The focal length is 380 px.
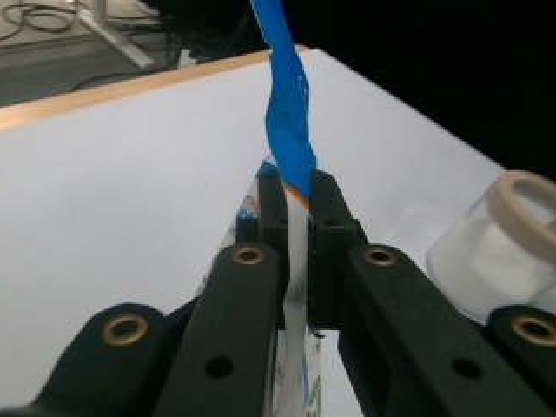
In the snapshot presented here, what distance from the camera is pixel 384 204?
37.0 centimetres

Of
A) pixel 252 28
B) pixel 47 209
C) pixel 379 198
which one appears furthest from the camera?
pixel 252 28

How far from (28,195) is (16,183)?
0.015 m

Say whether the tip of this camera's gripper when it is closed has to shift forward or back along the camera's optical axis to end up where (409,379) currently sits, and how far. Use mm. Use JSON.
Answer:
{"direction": "back", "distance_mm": 57}

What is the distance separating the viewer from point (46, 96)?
1.351m

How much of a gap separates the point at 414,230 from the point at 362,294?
306 mm

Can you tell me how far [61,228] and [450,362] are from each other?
254mm

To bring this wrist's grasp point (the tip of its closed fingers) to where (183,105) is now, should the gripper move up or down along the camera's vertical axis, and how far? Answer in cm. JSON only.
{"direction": "up", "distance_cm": 10.8}

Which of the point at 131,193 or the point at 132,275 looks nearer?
the point at 132,275

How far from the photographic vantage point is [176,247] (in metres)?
0.262

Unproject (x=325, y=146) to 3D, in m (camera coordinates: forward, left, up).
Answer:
(0.407, -0.051, 0.066)

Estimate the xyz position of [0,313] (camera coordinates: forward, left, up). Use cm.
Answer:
(19.8, 15.0, -5.7)

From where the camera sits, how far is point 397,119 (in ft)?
1.661

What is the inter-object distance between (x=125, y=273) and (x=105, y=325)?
0.190m

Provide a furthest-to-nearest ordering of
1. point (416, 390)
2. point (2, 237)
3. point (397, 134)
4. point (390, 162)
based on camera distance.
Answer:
point (397, 134)
point (390, 162)
point (2, 237)
point (416, 390)

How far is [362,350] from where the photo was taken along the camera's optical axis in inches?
2.91

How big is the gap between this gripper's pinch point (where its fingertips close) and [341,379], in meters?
0.164

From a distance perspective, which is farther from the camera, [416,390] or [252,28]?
[252,28]

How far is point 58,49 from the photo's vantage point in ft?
5.167

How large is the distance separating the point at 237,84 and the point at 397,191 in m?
0.221

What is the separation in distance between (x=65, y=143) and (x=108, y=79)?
1.438m

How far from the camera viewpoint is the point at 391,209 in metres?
0.368

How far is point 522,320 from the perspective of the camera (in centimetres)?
6.4

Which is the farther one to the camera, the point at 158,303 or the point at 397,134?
the point at 397,134

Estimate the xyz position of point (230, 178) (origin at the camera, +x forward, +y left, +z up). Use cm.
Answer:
(32.8, 4.2, 2.7)

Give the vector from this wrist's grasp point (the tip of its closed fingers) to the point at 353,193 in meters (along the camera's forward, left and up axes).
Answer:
(0.254, -0.066, 0.016)

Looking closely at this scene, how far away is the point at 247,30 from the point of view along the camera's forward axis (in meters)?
1.527
